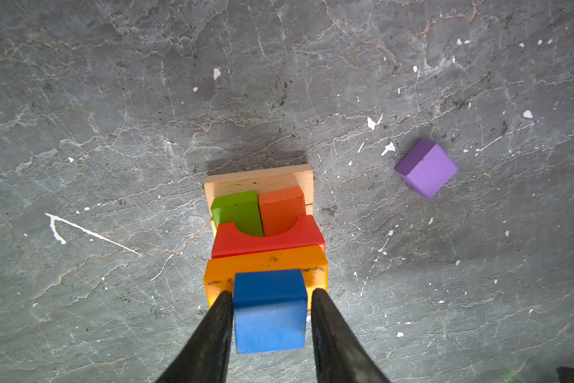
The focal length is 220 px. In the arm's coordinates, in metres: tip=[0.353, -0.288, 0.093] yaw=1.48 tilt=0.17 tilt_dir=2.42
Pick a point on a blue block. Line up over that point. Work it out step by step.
Blue block: pixel (269, 298)
Going straight down, the gripper lands at: (271, 305)
Offset right in the image ≈ -0.002 m
Offset up in the image ≈ 0.010 m
Image right, in the arm's axes = (cos(yaw), sin(yaw)) = (cos(1.48), sin(1.48)) = (0.091, 0.996)
Image up, in the arm's axes = (-sin(yaw), cos(yaw)) = (-0.996, 0.091)
Move = offset right * image right + offset up * image up = -0.002 * (0.091, 0.996) + 0.010 * (-0.996, 0.091) = (-0.010, -0.001) m
Target = tip + move = (0.353, -0.288) + (-0.010, -0.001) = (0.343, -0.289) m
Distance to move = sqrt((-0.010)^2 + (-0.001)^2) = 0.010 m
Lined up before the move (within 0.02 m)? 0.010 < 0.02, so yes
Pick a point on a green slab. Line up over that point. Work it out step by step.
Green slab: pixel (235, 208)
Going straight down, the gripper lands at: (271, 305)
Offset right in the image ≈ -0.017 m
Offset up in the image ≈ 0.021 m
Image right, in the arm's axes = (cos(yaw), sin(yaw)) = (cos(1.48), sin(1.48)) = (0.091, 0.996)
Image up, in the arm's axes = (-sin(yaw), cos(yaw)) = (-0.996, 0.091)
Move = offset right * image right + offset up * image up = -0.017 * (0.091, 0.996) + 0.021 * (-0.996, 0.091) = (-0.022, -0.015) m
Target = tip + move = (0.353, -0.288) + (-0.022, -0.015) = (0.331, -0.303) m
Distance to move = sqrt((-0.022)^2 + (-0.015)^2) = 0.027 m
Lined up before the move (within 0.02 m)? 0.027 >= 0.02, so no
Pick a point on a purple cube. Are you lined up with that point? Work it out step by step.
Purple cube: pixel (427, 168)
Going straight down, the gripper lands at: (271, 305)
Offset right in the image ≈ 0.120 m
Offset up in the image ≈ 0.037 m
Image right, in the arm's axes = (cos(yaw), sin(yaw)) = (cos(1.48), sin(1.48)) = (0.091, 0.996)
Image up, in the arm's axes = (-sin(yaw), cos(yaw)) = (-0.996, 0.091)
Move = offset right * image right + offset up * image up = 0.120 * (0.091, 0.996) + 0.037 * (-0.996, 0.091) = (-0.026, 0.123) m
Target = tip + move = (0.353, -0.288) + (-0.026, 0.123) = (0.327, -0.165) m
Distance to move = sqrt((-0.026)^2 + 0.123^2) = 0.126 m
Lined up (within 0.02 m)? 0.126 >= 0.02, so no
